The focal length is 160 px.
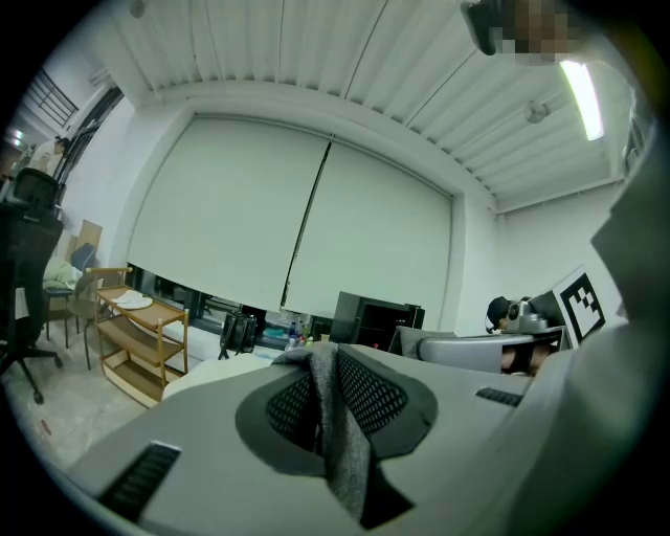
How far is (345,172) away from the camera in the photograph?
1404mm

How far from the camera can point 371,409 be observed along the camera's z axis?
2.66 inches

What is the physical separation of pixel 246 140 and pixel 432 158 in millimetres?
2006

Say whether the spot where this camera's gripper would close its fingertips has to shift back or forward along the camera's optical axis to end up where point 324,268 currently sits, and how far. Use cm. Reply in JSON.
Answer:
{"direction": "forward", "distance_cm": 120.0}

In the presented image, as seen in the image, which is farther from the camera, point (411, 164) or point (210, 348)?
point (411, 164)

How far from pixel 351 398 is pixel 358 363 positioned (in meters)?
0.029

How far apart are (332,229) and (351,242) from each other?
200mm

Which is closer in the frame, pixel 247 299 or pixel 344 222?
pixel 247 299

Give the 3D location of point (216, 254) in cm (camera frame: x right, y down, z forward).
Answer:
(-96.4, -11.3, 109.7)

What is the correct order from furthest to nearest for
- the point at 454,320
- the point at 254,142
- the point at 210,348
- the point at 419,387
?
the point at 454,320 → the point at 254,142 → the point at 210,348 → the point at 419,387

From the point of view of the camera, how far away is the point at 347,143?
1402 millimetres

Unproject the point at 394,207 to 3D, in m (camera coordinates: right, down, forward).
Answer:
(0.604, -0.633, 1.519)

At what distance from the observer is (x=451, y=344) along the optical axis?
4.45 inches

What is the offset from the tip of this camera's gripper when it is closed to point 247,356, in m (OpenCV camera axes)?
(-0.614, 0.551, 0.815)

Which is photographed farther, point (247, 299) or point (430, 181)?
point (430, 181)

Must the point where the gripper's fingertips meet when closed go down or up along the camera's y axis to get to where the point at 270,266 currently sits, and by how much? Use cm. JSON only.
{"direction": "up", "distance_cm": 7.3}

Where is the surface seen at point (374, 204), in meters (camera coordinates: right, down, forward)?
(0.378, -0.630, 1.460)

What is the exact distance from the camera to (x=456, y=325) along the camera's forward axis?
1434 millimetres

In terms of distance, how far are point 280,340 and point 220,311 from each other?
0.942 metres

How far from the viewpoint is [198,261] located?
3.458 ft

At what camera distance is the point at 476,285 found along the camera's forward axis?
1.557 meters

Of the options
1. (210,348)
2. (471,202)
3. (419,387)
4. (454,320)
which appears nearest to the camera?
(419,387)

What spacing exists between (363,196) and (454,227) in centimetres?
127.9

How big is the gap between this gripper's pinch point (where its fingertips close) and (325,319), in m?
1.600

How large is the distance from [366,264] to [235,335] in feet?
4.044

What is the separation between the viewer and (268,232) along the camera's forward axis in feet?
3.973

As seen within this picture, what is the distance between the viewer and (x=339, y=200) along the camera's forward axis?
4.504 feet
